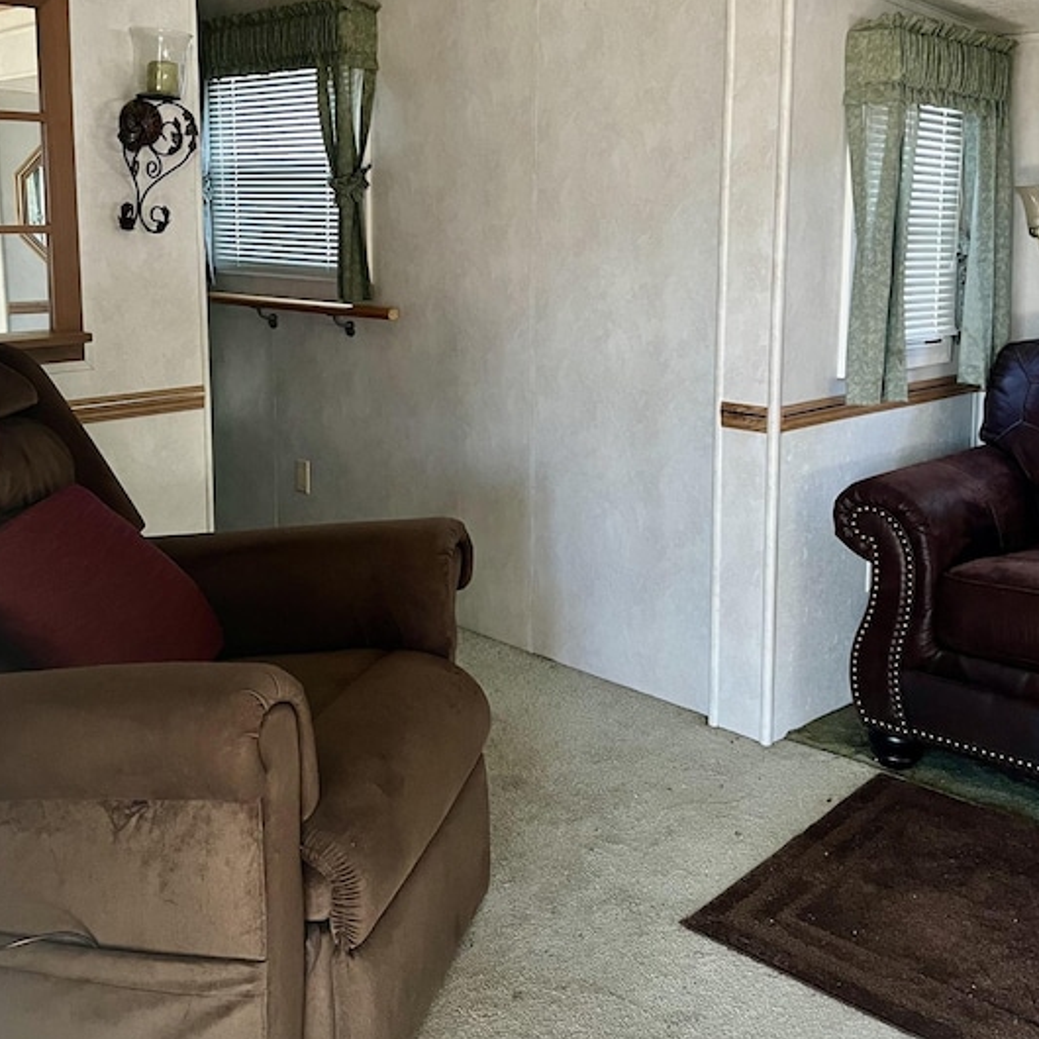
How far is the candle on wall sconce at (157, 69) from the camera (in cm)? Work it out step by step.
Edge pixels: (161, 29), (161, 99)
True span ≈ 18.2 cm
Span in the image = 99 - 29 = 70 px
Focal length ≈ 1240 px
Distance from the camera = focal length * true span / span in the image = 1240 * 18.2 / 70 = 322.4 cm
